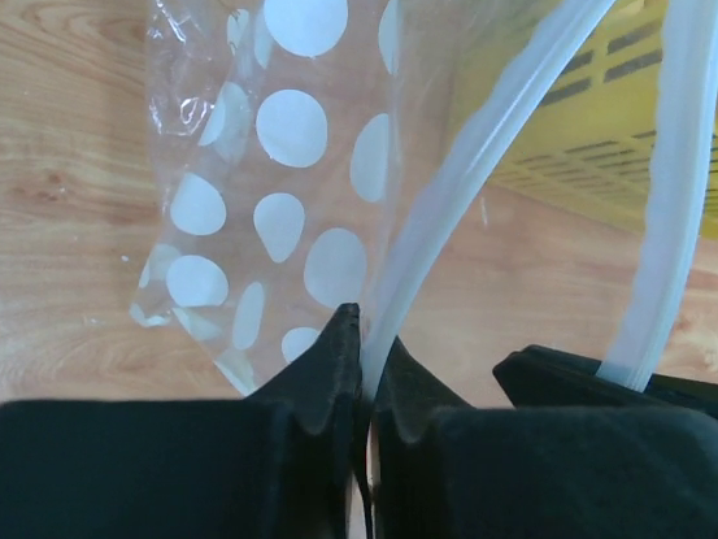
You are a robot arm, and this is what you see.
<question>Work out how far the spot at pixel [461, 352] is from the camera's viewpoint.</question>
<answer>16.2 inches</answer>
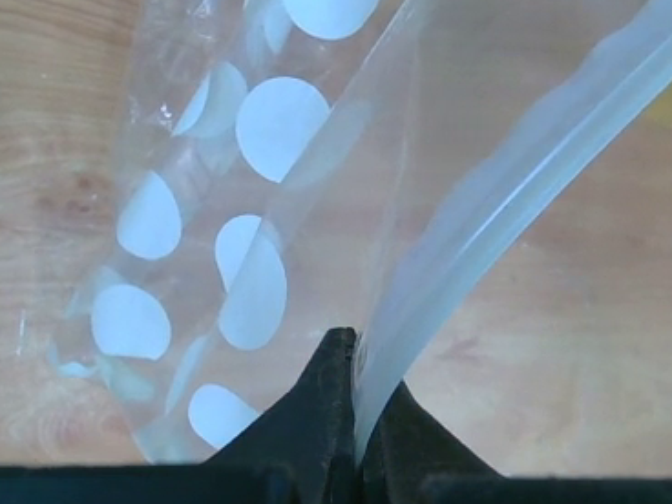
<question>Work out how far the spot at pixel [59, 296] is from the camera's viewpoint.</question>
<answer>12.8 inches</answer>
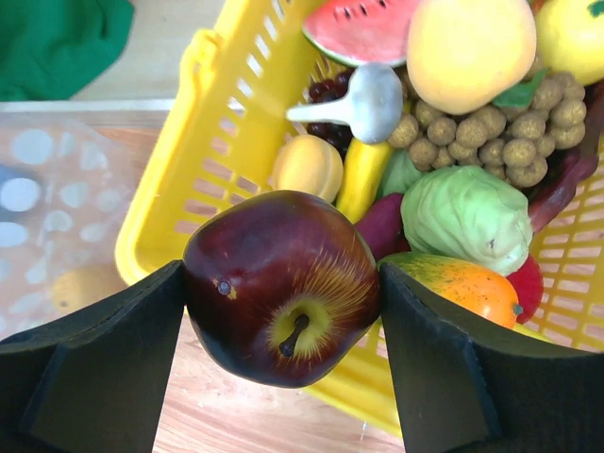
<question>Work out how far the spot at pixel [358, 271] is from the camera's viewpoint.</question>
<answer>5.1 inches</answer>
